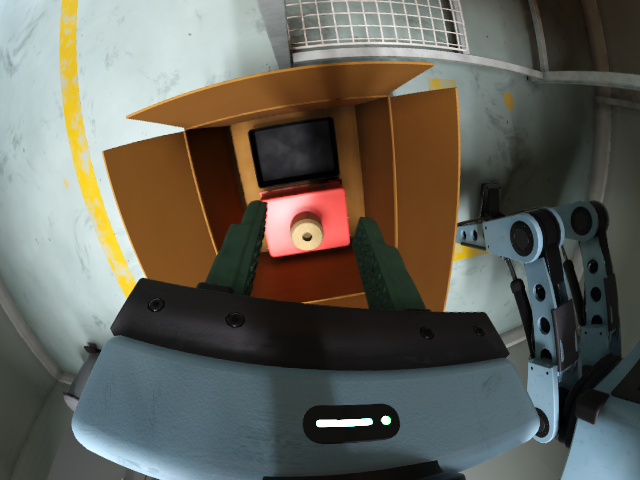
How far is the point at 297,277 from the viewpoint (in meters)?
0.66

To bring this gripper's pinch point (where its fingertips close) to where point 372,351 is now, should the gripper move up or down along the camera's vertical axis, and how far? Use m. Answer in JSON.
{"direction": "down", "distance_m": 0.036}

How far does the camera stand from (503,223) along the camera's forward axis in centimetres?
42.9

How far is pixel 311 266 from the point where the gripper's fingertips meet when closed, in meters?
0.56

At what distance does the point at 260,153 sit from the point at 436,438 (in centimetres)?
72.8

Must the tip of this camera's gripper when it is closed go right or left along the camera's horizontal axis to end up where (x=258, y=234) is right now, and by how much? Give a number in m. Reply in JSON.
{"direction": "left", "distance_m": 0.023}

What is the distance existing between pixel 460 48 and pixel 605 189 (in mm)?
1115

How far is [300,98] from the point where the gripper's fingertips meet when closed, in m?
0.29

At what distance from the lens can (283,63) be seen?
0.50 meters

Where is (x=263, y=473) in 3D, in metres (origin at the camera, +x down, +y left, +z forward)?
(0.038, 0.009, 0.030)

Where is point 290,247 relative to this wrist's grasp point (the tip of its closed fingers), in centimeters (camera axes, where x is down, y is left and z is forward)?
(3.0, 7.7, 56.9)

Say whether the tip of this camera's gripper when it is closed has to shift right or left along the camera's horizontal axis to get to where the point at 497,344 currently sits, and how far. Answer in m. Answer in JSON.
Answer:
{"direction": "right", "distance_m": 0.060}

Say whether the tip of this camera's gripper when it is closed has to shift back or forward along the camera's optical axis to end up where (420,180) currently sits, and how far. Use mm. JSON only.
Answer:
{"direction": "forward", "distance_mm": 223}

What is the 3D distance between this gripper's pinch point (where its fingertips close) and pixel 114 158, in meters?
0.29

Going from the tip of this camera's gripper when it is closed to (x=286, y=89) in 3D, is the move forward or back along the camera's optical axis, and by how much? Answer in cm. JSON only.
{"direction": "forward", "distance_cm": 14.2}

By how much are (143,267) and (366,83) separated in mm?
399

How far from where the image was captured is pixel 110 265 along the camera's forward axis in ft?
2.59

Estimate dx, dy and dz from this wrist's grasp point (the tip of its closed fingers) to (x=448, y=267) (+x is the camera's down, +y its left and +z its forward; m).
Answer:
(0.049, -0.191, 0.192)

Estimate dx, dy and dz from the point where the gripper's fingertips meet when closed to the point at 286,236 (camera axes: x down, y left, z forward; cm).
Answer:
(0.0, 8.6, 55.3)

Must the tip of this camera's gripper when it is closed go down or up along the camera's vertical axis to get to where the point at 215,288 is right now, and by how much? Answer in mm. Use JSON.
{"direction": "down", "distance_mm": 25}
